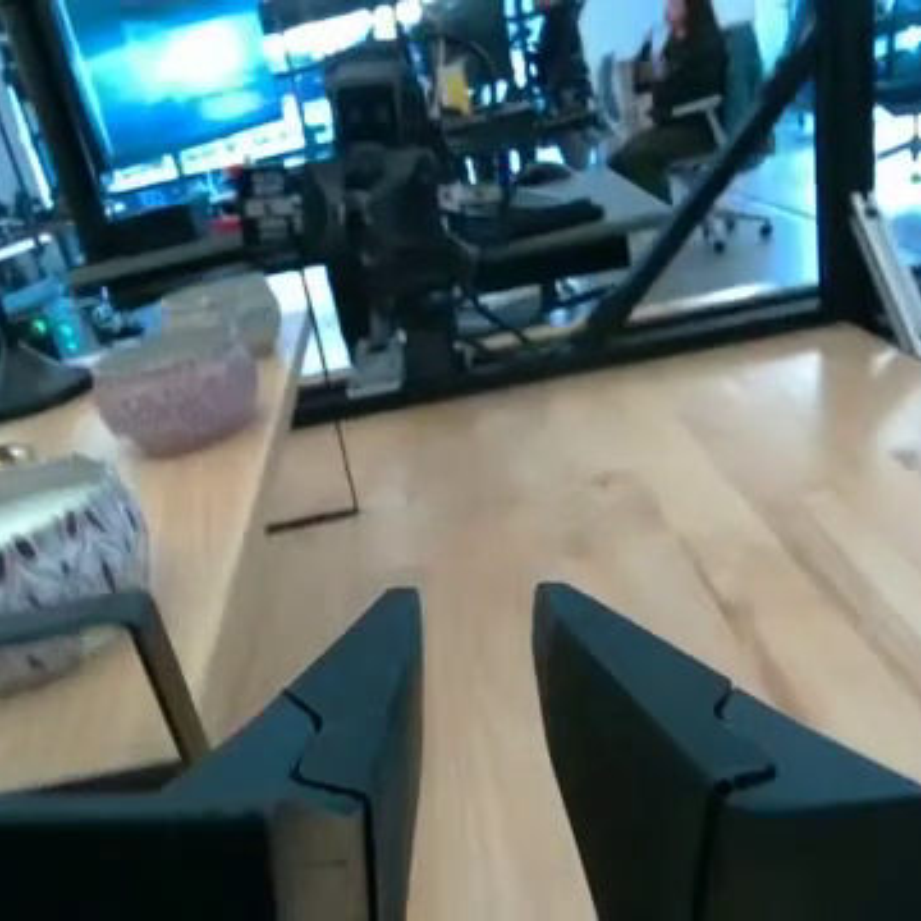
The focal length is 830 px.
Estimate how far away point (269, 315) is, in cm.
43.1
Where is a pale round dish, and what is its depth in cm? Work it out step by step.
Position in the image: (172, 395)
Edge pixels: (104, 417), (254, 367)
Apparent span = √((254 − 104)² + (417 − 367)²) = 158 px
Physical span ≈ 5.9 cm
Distance from the camera = focal length × physical span ÷ apparent span = 830 × 5.9 ÷ 158 = 31.0 cm
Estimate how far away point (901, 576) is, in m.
0.387
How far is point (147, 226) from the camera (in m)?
1.095
